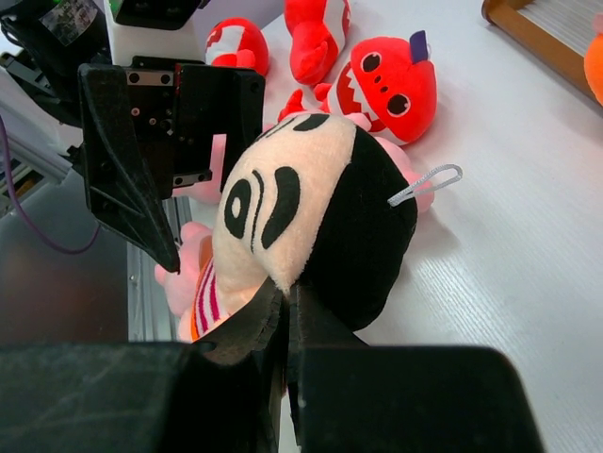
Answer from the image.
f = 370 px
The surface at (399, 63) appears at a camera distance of 39 centimeters.
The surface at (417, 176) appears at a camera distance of 35 centimeters.
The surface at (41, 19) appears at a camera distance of 23 centimeters.
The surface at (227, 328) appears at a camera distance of 9 centimeters.
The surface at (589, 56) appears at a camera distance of 31 centimeters.
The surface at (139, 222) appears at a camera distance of 23 centimeters.
